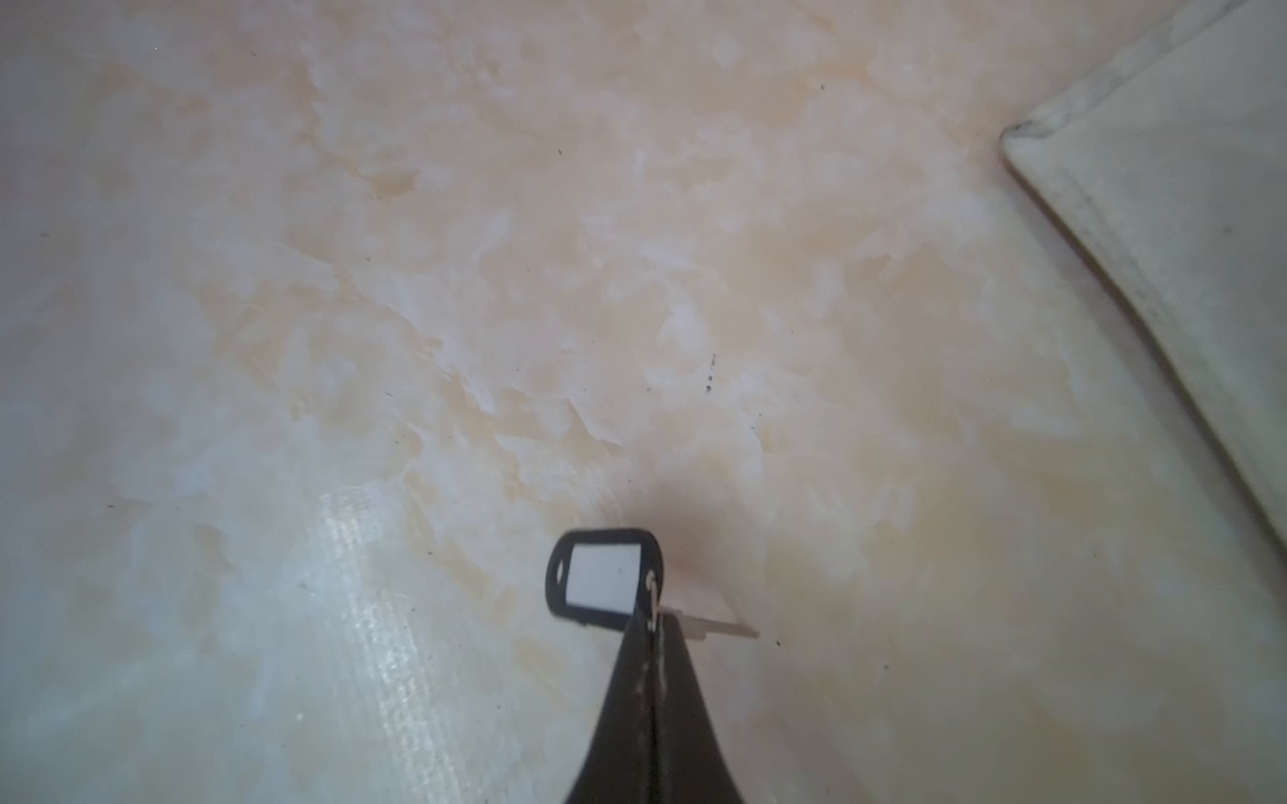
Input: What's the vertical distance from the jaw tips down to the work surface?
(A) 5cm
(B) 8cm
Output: A
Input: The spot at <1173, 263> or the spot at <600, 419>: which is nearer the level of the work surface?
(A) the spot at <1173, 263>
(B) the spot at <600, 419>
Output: B
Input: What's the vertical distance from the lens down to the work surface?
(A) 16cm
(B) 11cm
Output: A
